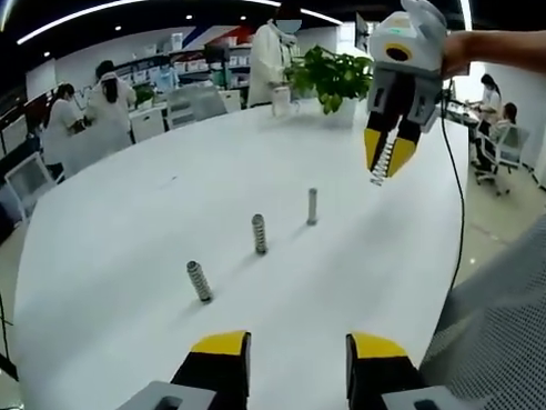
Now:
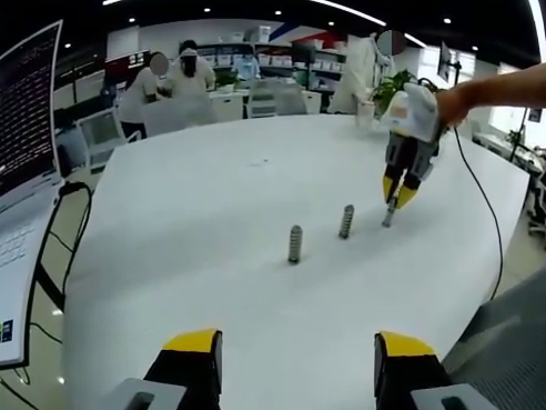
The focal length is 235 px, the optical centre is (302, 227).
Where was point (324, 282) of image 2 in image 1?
[246, 317]
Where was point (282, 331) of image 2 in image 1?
hidden
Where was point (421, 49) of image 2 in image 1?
[337, 27]
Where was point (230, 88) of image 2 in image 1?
[148, 104]
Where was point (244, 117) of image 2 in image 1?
[165, 130]
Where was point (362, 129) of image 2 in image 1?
[280, 117]
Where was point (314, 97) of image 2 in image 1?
[233, 95]
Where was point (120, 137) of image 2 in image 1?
[48, 181]
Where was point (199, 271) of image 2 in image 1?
[114, 332]
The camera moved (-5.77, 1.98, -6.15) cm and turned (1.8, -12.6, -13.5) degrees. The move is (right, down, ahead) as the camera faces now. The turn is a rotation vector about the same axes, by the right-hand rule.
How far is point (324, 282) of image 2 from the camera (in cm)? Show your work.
In image 1: (246, 317)
Lens distortion: too large to triangulate
Depth ~ 29.8 cm
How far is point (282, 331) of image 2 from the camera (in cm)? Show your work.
In image 1: hidden, so can't triangulate
Depth ~ 23.7 cm
